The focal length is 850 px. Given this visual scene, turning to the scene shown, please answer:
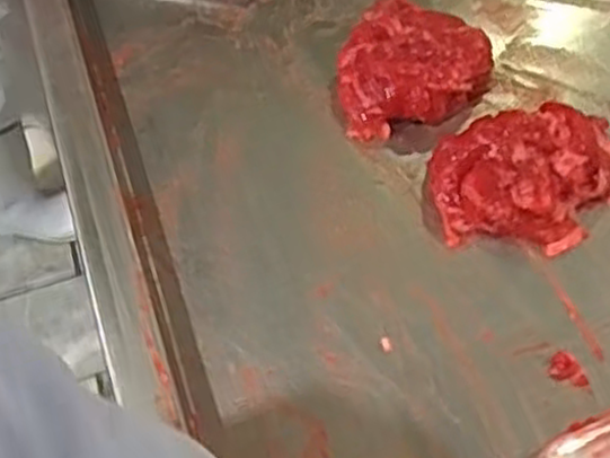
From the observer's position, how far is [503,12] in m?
0.785

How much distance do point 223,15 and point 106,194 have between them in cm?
23.9

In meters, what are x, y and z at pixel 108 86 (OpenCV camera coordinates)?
(-0.173, -0.126, 0.729)

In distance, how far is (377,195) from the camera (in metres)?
0.671

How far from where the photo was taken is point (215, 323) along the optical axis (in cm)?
61.8

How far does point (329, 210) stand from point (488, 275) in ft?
0.423

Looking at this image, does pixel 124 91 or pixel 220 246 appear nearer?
pixel 220 246

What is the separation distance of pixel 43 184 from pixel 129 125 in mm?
1061

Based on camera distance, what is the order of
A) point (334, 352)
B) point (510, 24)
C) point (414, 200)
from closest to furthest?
point (334, 352)
point (414, 200)
point (510, 24)

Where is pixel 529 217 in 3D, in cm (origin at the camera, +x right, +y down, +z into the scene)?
(16.7, -1.0, 64.4)

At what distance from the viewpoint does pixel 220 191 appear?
67.6cm

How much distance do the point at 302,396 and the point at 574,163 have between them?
27.0 cm

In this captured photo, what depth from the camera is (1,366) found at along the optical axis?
0.323 m

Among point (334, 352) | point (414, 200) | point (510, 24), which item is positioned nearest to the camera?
point (334, 352)

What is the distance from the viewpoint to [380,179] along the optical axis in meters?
0.680

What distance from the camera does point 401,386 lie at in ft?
1.938

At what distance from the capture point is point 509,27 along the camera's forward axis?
2.549ft

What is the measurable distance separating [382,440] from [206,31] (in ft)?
1.288

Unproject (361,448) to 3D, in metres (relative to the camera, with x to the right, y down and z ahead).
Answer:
(0.036, 0.141, 0.567)

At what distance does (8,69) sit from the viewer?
50.95 inches

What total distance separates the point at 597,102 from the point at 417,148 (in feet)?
0.519

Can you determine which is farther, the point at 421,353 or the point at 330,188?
the point at 330,188

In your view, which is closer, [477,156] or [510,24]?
[477,156]
